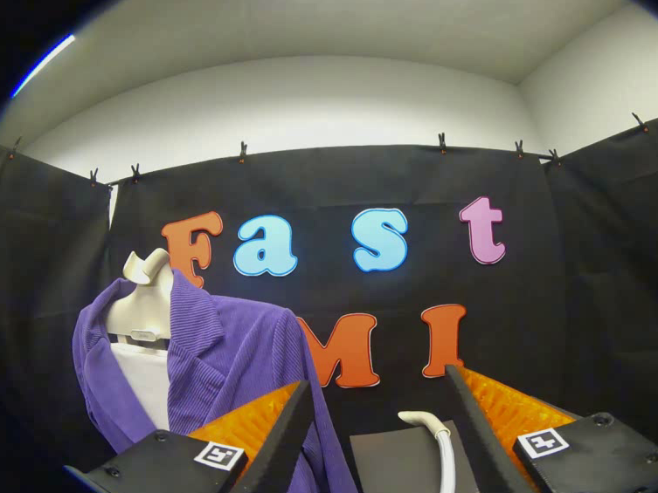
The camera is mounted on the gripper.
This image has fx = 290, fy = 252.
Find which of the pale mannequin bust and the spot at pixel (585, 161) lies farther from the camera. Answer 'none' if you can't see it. Looks like the spot at pixel (585, 161).
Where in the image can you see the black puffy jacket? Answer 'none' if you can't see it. none
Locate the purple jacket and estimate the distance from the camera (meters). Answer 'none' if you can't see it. (230, 359), 0.31 meters
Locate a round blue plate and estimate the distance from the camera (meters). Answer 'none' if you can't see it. none
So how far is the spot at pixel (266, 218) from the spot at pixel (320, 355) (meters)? About 0.58 meters apart.
